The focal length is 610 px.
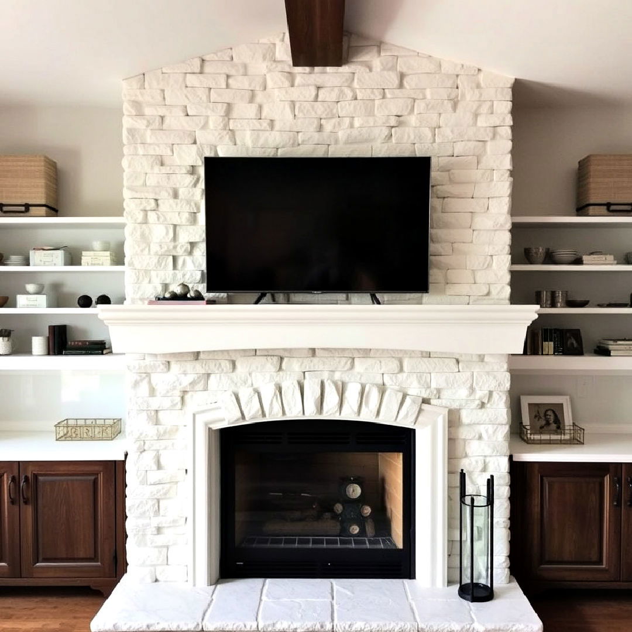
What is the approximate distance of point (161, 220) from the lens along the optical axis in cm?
292

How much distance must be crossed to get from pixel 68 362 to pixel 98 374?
273 millimetres

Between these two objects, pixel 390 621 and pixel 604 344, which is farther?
pixel 604 344

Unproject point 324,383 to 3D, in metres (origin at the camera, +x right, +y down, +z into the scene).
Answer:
(0.04, 0.32, 2.93)

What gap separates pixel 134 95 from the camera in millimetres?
2924

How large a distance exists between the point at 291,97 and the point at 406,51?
1.94 ft

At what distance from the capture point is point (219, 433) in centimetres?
303

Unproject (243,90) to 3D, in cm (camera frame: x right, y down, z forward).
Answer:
(-34, -108, 291)

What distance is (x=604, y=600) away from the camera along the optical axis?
3.07 meters

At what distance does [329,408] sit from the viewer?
2914 millimetres

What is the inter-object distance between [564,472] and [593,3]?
208 centimetres

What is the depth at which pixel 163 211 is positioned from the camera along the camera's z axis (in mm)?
2926

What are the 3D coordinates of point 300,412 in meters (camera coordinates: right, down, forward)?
(-0.07, 0.46, 2.93)

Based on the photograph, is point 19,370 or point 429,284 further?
point 19,370

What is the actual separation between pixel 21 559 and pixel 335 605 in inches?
62.0

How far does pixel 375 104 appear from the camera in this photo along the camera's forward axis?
2910 mm

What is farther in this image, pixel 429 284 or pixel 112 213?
pixel 112 213

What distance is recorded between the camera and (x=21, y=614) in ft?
9.58

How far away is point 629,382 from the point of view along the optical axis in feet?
11.3

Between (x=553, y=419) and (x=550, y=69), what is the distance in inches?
71.0

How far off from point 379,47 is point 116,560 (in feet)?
9.21
